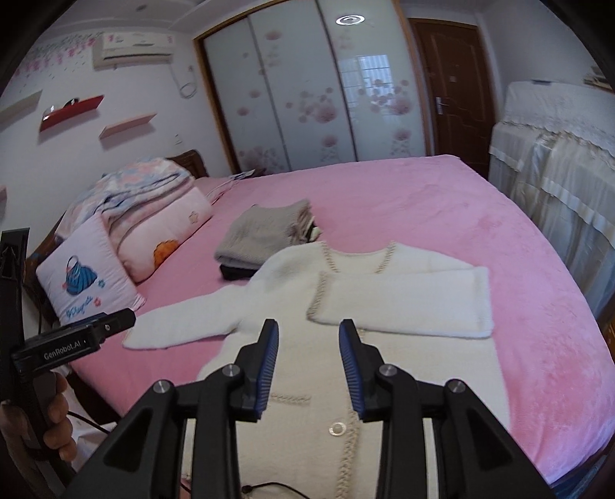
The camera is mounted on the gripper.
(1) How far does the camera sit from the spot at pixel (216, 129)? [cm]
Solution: approximately 215.5 cm
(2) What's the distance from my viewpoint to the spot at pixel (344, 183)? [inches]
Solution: approximately 46.6 in
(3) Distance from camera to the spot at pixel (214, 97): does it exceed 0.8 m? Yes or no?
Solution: yes
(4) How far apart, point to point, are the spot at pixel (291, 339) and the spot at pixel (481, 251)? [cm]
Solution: approximately 53.0 cm
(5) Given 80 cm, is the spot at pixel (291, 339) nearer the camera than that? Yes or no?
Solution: yes
